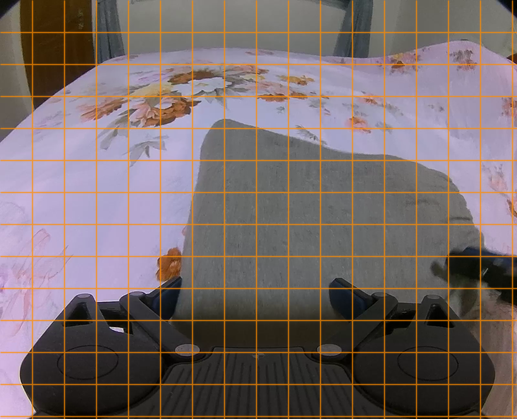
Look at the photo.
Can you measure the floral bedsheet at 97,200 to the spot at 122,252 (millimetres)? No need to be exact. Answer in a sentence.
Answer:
The straight-line distance between the floral bedsheet at 97,200 and the spot at 122,252 is 92 mm.
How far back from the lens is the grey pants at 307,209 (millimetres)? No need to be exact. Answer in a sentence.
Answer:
The grey pants at 307,209 appear at a camera distance of 182 mm.
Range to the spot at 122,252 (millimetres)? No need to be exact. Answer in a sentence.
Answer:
The picture puts the spot at 122,252 at a depth of 184 mm.
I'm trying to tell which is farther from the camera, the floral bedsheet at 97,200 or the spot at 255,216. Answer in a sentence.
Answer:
Comparing the floral bedsheet at 97,200 with the spot at 255,216, the object at greater depth is the floral bedsheet at 97,200.
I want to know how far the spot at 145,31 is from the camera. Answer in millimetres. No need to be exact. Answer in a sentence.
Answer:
The spot at 145,31 has a depth from the camera of 1214 mm.
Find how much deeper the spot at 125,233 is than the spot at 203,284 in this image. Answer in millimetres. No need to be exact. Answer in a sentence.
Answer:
With the spot at 203,284 set to zero depth, the spot at 125,233 sits at 60 mm.
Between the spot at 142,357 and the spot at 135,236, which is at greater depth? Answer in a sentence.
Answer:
Measured from the camera, the farther of the spot at 142,357 and the spot at 135,236 is the spot at 135,236.
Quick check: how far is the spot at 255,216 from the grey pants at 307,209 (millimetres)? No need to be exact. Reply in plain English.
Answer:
Straight-line distance, the spot at 255,216 to the grey pants at 307,209: 41 mm.
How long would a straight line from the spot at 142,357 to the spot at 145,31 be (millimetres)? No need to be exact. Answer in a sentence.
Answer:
The vector from the spot at 142,357 to the spot at 145,31 has a length of 2027 mm.
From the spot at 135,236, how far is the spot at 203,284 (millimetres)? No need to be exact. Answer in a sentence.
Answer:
The 3D distance between the spot at 135,236 and the spot at 203,284 comes to 100 mm.
